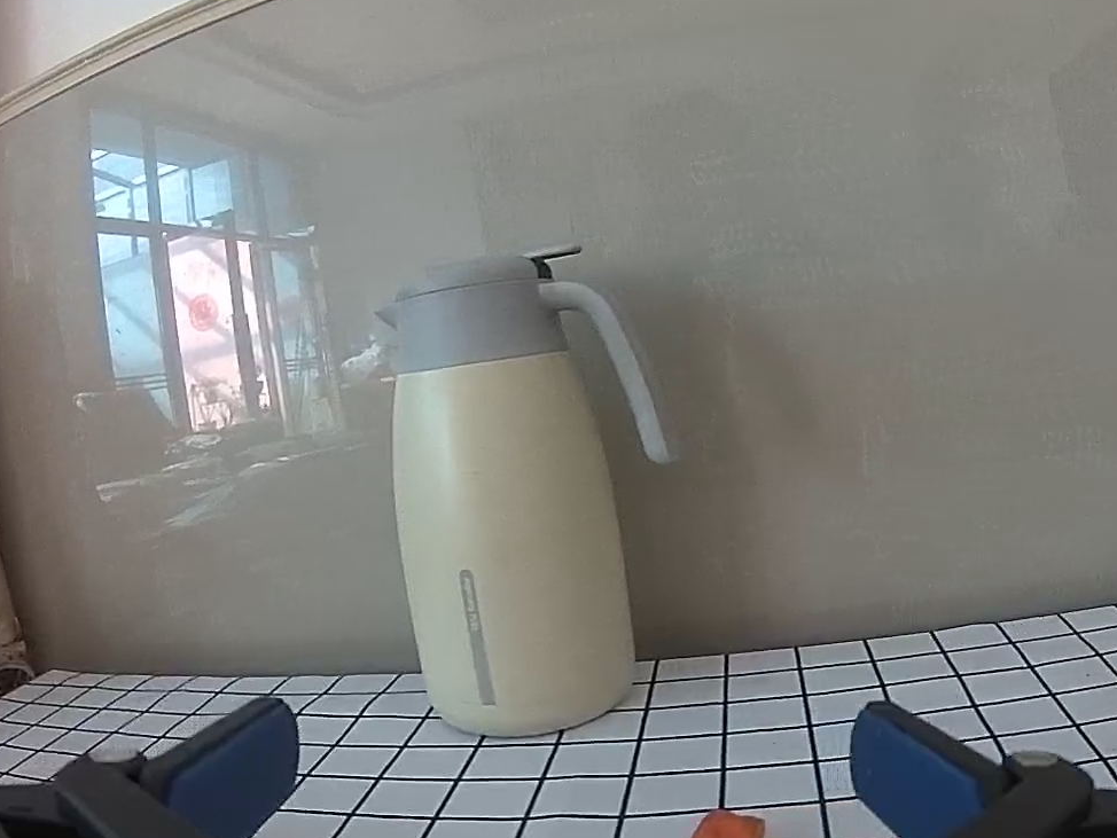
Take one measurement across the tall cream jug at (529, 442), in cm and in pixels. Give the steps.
True size ≈ 26.5 cm
Endpoints: (513, 257), (555, 729)
Apparent size = √((555 - 513)² + (729 - 257)²) = 474 px
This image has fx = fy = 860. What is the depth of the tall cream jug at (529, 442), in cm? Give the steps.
Distance = focal length × true size / apparent size = 860 × 26.5 / 474 = 48.1 cm
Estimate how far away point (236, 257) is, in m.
0.61
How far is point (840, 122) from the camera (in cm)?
51.5
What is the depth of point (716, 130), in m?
0.53
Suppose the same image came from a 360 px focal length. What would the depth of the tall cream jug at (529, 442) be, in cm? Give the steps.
Distance = focal length × true size / apparent size = 360 × 26.5 / 474 = 20.1 cm
